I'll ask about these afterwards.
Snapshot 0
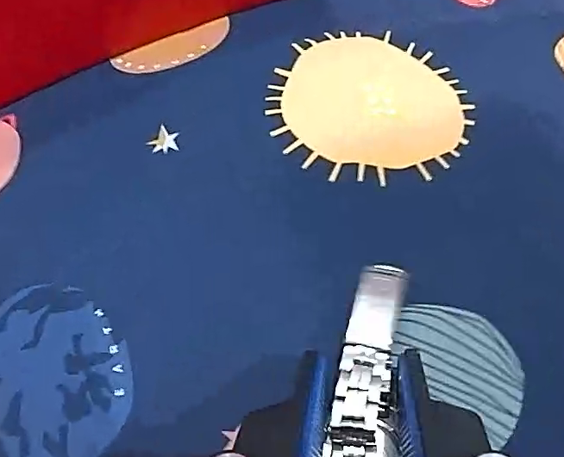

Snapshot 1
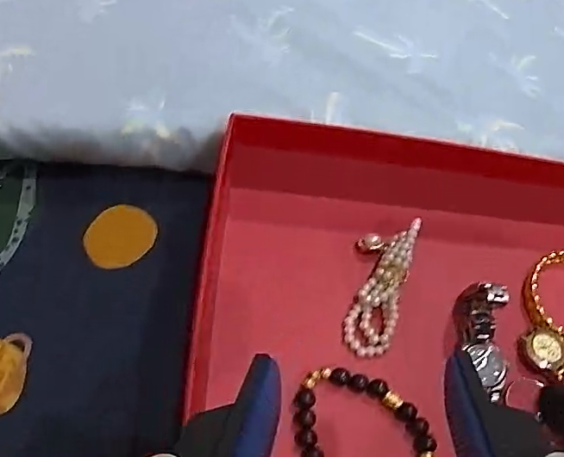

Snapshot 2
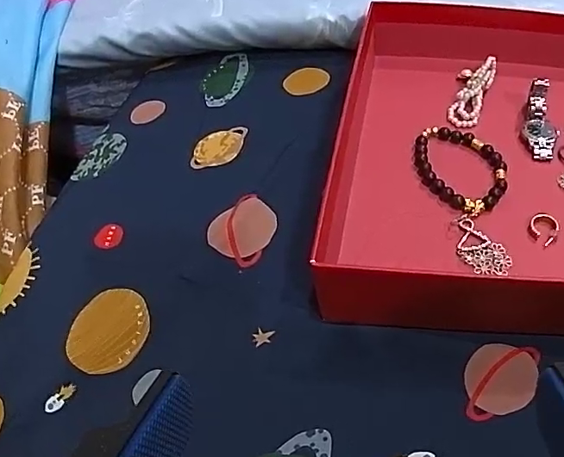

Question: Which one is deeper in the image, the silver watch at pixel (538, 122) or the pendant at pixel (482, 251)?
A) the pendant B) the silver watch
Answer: B

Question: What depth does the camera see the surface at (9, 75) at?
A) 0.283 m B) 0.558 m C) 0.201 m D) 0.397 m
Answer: D

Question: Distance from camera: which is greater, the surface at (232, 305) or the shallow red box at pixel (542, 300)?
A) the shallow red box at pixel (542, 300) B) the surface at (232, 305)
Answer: B

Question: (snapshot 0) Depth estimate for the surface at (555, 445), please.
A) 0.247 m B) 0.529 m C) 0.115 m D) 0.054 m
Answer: C

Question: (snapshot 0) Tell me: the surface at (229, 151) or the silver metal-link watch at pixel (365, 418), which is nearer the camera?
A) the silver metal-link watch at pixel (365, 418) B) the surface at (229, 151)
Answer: A

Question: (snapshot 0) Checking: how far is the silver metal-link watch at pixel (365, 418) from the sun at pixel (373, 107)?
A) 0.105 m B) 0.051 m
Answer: A

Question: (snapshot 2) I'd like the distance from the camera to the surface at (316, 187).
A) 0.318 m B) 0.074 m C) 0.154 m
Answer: A

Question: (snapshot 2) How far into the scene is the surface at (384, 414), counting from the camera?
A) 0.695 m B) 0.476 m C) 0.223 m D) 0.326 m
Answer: C

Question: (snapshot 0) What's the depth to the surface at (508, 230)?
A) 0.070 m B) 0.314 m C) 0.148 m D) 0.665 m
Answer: C

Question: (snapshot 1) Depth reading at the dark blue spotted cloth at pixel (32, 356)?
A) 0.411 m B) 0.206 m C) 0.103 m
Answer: B

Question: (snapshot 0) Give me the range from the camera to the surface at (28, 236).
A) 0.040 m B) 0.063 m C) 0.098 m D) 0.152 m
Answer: D

